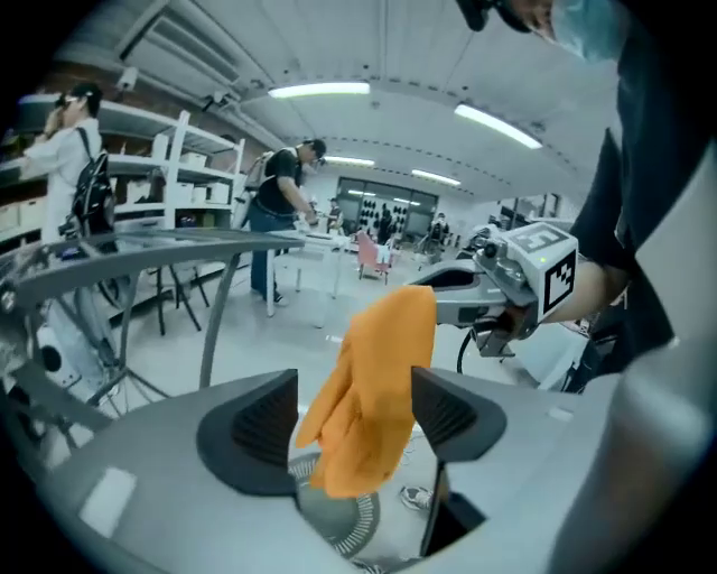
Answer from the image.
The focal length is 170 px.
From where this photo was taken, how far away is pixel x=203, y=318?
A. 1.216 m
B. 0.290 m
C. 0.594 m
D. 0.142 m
A. 1.216 m
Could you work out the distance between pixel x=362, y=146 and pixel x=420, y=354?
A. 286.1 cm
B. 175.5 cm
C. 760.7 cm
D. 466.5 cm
D. 466.5 cm
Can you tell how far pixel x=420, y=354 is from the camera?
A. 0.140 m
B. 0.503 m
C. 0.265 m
A. 0.140 m
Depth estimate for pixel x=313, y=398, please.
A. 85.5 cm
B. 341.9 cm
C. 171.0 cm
A. 85.5 cm
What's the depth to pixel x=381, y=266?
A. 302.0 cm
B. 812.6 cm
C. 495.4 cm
A. 302.0 cm
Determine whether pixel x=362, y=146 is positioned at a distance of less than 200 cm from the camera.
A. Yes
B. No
B. No
